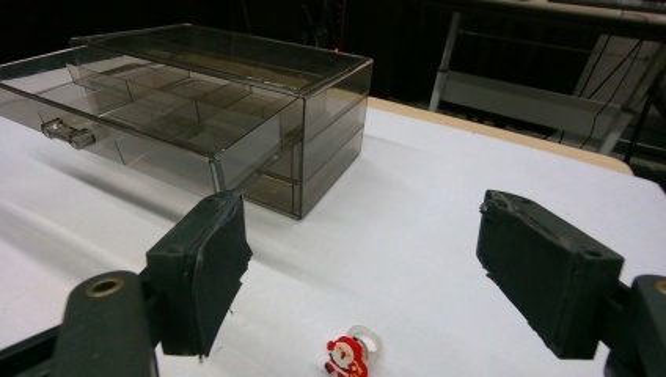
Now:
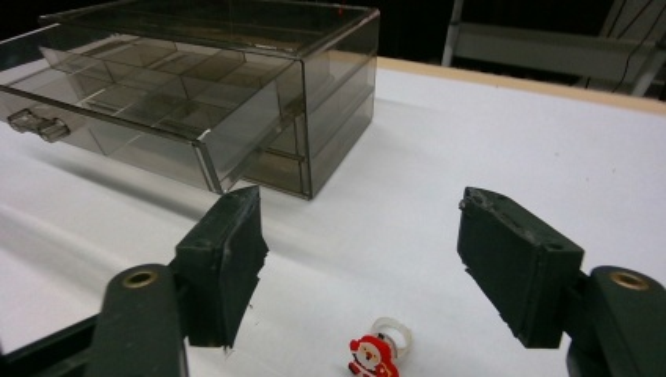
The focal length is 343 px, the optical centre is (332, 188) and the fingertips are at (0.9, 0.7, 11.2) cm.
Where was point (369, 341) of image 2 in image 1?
[344, 341]
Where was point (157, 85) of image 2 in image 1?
[173, 107]
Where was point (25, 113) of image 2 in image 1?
[57, 122]
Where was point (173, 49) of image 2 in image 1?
[186, 76]
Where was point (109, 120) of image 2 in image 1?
[135, 134]
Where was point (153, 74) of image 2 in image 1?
[167, 96]
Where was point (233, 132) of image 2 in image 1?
[240, 154]
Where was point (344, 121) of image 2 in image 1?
[335, 152]
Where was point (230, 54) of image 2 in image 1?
[238, 85]
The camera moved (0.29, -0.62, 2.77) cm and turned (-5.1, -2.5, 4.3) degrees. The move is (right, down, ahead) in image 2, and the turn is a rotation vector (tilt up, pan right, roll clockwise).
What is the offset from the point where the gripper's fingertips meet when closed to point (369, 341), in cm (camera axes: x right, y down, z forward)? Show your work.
In image 1: (344, 341)
Lens distortion: small
With the camera's turn undone = (344, 341) rotated by (5.1, 2.5, -4.3) degrees = (368, 304)
Parallax in y = 304 - 341 = -37 px
Pixels from centre = 304 - 188 = 116 px
Depth = (focal length · move down - pixels from centre · move ahead) / parallax = (343 · (-0.62) - 116 · 2.77) / (-37) = (-212.66 - 321.32) / (-37) = -533.98 / (-37) = 14.4 cm
Right of the camera = (x - centre x) · depth / focal length = (369 - 332) · 14.4 / 343 = 1.6 cm
Down from the camera = (y - centre y) · depth / focal length = (341 - 188) · 14.4 / 343 = 6.4 cm
Offset = (right, down, depth) - fingertips = (1.6, 6.4, 14.4) - (0.9, 0.7, 11.2) = (0.7, 5.7, 3.2) cm
Is that point where the fingertips would close? no
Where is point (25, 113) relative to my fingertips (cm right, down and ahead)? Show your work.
In image 1: (57, 122)
Lens distortion: small
With the camera's turn undone = (57, 122) rotated by (5.1, 2.5, -4.3) degrees = (71, 113)
Parallax in x = 71 - 25 = 46 px
Pixels from centre = 71 - 332 = -261 px
Depth = (focal length · move right - pixels from centre · move ahead) / parallax = (343 · 0.29 - (-261) · 2.77) / 46 = (99.47 - (-722.97)) / 46 = 822.44 / 46 = 17.9 cm
Right of the camera ≈ -16.2 cm
Down from the camera ≈ -3.9 cm
Offset = (right, down, depth) - fingertips = (-16.2, -3.9, 17.9) - (0.9, 0.7, 11.2) = (-17.1, -4.6, 6.7) cm
Is that point where the fingertips would close? no
